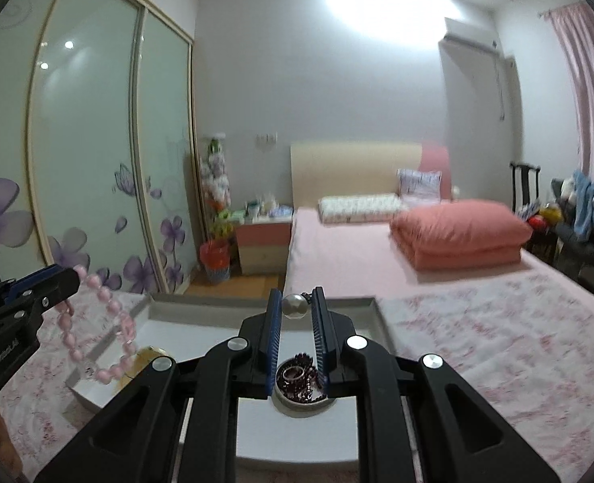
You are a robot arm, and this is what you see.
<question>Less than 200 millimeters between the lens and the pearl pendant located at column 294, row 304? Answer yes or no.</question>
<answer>yes</answer>
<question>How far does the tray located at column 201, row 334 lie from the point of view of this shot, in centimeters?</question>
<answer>Depth: 28.8 centimeters.</answer>
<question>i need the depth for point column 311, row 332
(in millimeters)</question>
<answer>288 millimeters from the camera.</answer>
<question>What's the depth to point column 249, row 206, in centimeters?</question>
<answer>Looks like 204.5 centimeters.</answer>
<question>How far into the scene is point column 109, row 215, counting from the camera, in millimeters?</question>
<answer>Depth: 1046 millimeters.</answer>
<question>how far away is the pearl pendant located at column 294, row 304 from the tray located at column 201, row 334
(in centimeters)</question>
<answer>Estimated: 22.2 centimeters.</answer>
